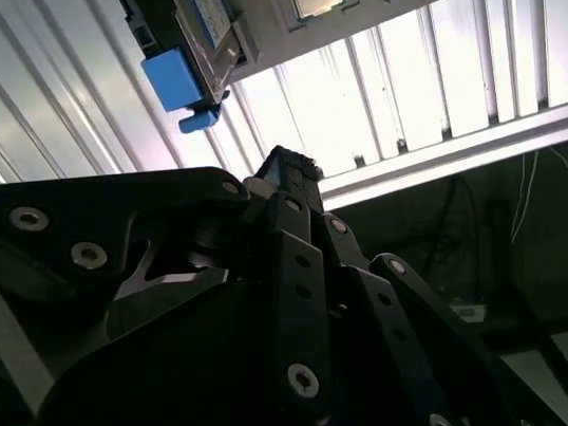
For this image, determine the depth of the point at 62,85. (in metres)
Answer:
0.354m
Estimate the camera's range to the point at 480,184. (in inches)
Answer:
53.3in
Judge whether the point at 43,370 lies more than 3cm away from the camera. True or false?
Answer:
true
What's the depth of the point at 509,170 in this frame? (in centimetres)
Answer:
132.8cm
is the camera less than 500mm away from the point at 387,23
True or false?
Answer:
true
